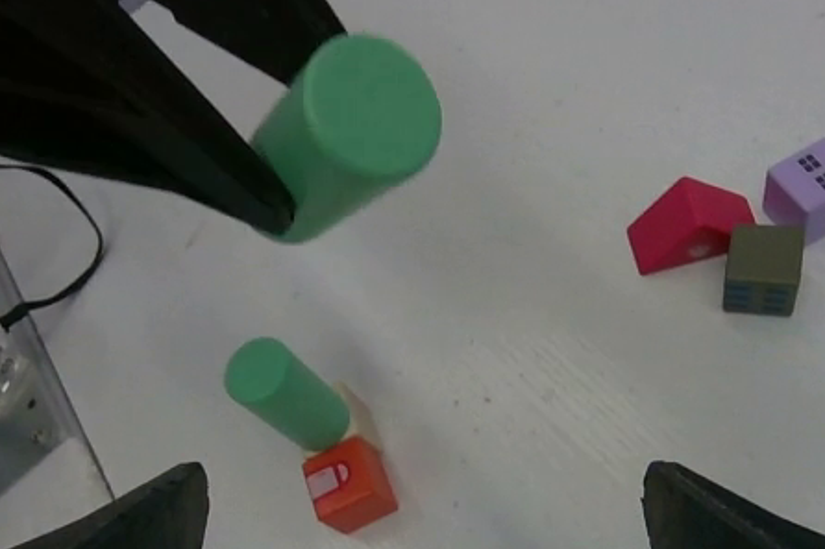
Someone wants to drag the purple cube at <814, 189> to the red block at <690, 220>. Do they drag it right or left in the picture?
Left.
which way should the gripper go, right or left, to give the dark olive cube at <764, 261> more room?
Left.
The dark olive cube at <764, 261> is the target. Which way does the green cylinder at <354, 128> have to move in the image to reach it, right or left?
Right.
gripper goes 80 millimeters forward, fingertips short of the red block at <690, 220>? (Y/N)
Y.
